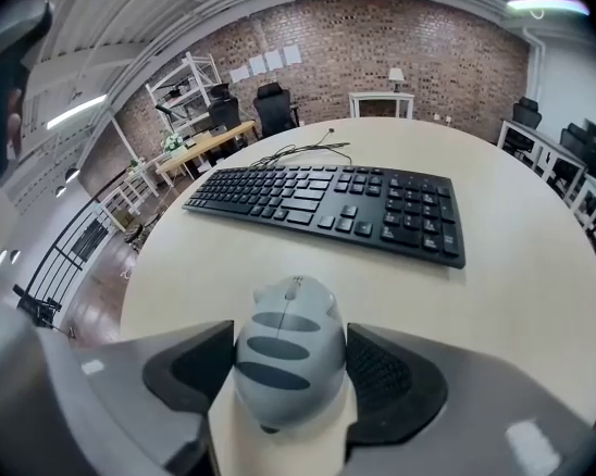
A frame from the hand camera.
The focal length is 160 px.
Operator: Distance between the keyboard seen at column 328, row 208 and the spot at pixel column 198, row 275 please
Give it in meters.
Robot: 0.175 metres
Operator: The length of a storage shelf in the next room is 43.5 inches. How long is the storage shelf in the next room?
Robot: 43.5 inches
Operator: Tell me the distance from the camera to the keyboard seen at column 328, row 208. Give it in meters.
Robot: 0.179 metres
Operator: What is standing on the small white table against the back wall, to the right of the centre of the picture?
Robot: It is a small lamp with a pale shade.
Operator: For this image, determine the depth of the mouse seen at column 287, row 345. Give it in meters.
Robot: 0.067 metres
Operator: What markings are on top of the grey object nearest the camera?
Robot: It has three dark grey oval stripes across its top.
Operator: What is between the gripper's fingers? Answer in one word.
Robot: Mouse
